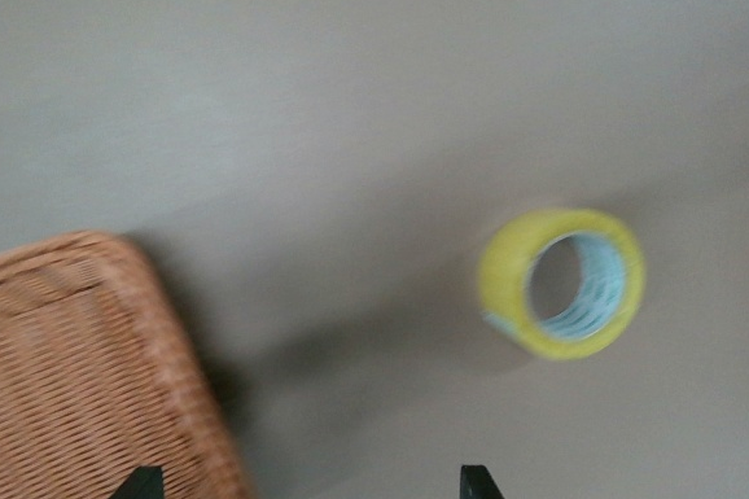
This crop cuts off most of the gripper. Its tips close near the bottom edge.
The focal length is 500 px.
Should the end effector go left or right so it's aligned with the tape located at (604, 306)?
Right
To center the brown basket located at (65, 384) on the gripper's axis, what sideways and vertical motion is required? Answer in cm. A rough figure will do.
Left: 19 cm, down: 2 cm
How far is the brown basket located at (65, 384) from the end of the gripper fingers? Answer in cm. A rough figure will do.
Approx. 26 cm
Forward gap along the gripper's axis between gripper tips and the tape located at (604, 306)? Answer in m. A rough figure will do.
Approx. 0.22 m
